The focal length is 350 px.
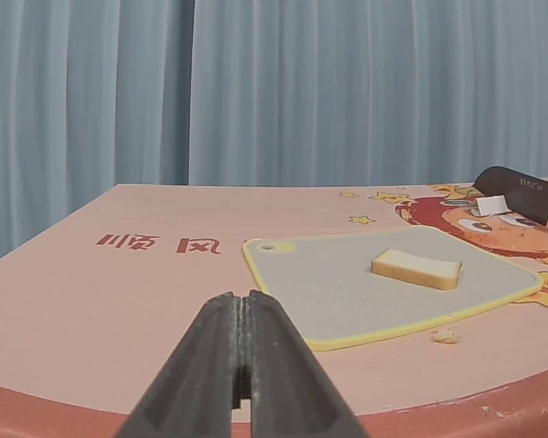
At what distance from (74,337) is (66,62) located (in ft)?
3.806

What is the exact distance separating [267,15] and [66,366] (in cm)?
116.6

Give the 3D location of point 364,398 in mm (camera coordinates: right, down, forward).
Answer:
(51, 102, 194)

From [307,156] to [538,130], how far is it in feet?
3.433

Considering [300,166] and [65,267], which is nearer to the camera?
[65,267]

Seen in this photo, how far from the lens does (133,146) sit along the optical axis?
112.6 cm

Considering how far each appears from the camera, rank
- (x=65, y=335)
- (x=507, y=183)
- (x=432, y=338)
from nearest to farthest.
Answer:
1. (x=65, y=335)
2. (x=432, y=338)
3. (x=507, y=183)

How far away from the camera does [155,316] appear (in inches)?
10.32

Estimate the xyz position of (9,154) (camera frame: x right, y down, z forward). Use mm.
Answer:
(-984, -192, 1085)

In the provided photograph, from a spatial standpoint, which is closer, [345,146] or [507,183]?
[507,183]

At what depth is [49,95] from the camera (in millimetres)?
1048

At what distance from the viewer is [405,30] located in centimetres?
111.9

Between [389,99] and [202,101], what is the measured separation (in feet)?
2.174

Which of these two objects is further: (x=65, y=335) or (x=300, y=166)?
(x=300, y=166)

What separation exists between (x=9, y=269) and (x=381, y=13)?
1.295 m

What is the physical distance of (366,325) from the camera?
0.852ft

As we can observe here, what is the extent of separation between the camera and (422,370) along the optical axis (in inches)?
8.39

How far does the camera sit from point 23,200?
1.139 meters

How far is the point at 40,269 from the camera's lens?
11.96 inches

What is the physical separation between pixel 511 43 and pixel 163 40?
1.382m

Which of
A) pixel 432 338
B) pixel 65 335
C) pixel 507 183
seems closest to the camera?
pixel 65 335

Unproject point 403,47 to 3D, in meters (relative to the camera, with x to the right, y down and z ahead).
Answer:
(0.483, -0.590, 1.135)

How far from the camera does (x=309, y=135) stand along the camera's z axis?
1.183m
